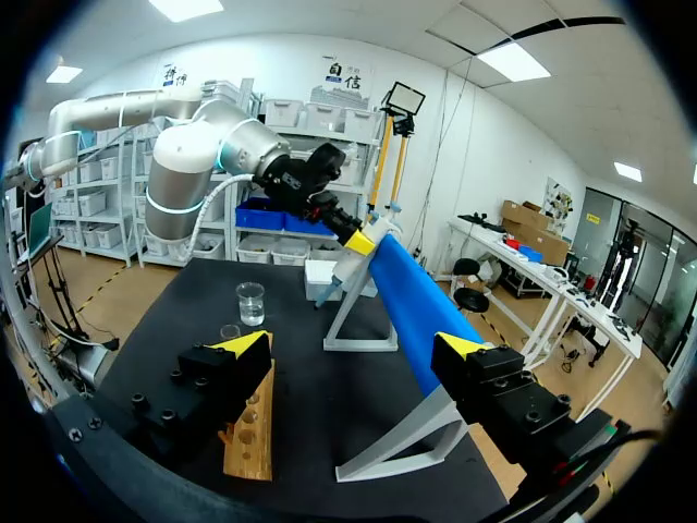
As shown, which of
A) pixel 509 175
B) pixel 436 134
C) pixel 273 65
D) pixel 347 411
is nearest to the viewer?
pixel 347 411

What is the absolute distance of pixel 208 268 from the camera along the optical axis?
666mm

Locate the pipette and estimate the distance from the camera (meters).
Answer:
[345, 266], 0.367 meters

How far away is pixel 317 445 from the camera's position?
0.254m

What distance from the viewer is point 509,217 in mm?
2601

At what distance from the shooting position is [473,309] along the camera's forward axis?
1.528m

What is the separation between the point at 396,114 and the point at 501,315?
2.269 meters

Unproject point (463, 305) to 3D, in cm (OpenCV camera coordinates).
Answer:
(84.1, 39.1, 158.3)

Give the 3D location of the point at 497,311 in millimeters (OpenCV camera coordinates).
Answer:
(1634, 643, 2185)

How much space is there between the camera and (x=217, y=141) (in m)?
0.248

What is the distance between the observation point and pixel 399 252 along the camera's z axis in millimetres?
311

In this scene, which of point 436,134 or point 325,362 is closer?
point 325,362

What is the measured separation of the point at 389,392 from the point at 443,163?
2.642 m

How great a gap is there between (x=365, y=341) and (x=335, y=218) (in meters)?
0.299

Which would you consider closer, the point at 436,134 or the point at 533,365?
the point at 533,365

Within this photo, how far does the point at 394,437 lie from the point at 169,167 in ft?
1.200

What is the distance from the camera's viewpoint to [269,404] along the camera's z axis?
0.279 m

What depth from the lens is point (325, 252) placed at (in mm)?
2234
